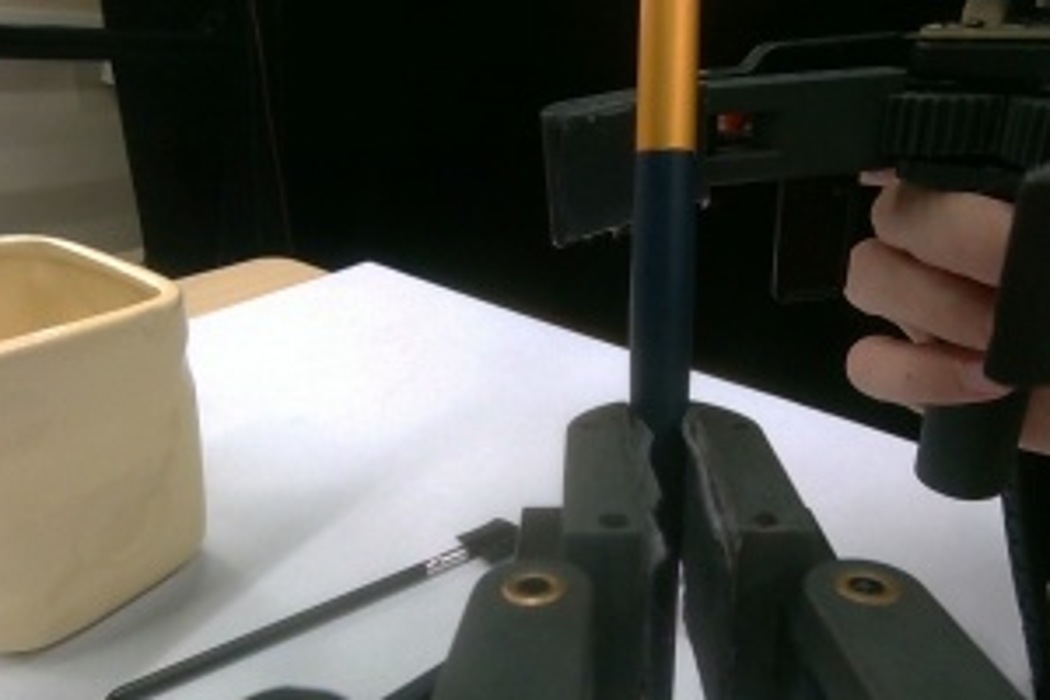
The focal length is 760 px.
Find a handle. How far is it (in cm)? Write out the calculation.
Position in the image: (967, 432)
Endpoints: (921, 430), (1017, 449)
Apparent size = √((1017 − 921)² + (449 − 430)²) = 98 px
True size ≈ 2.4 cm
Distance = focal length × true size / apparent size = 760 × 2.4 / 98 = 18.6 cm
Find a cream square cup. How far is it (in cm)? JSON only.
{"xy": [26, 449], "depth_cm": 21.0}
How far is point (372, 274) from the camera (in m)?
0.590
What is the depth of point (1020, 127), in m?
0.137
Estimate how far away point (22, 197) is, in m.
1.365
